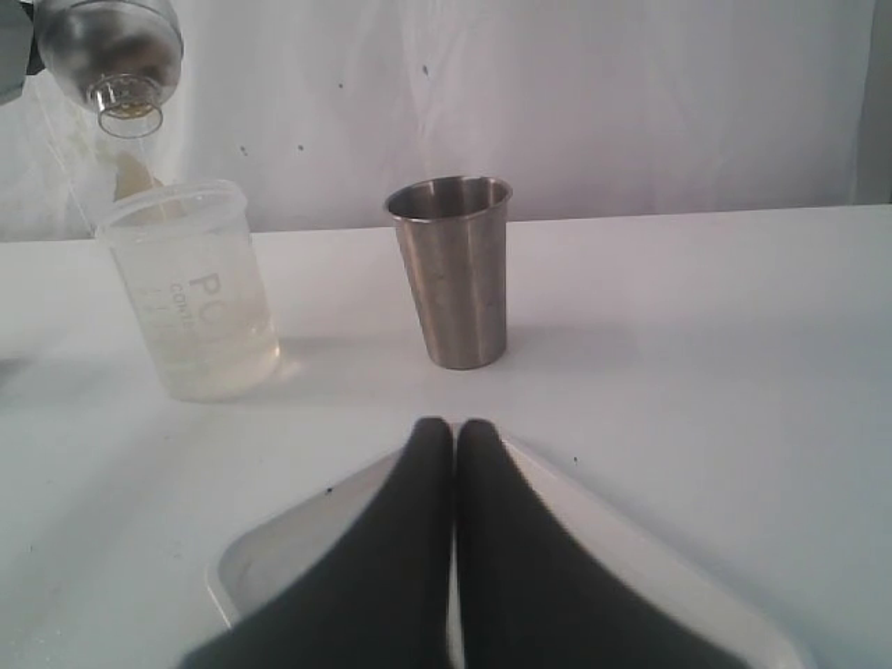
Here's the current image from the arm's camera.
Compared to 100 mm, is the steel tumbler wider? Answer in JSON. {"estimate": false}
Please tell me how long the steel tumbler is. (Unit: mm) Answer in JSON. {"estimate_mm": 139}
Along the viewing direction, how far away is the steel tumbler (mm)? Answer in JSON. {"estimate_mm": 456}
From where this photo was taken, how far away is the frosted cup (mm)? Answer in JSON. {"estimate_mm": 470}
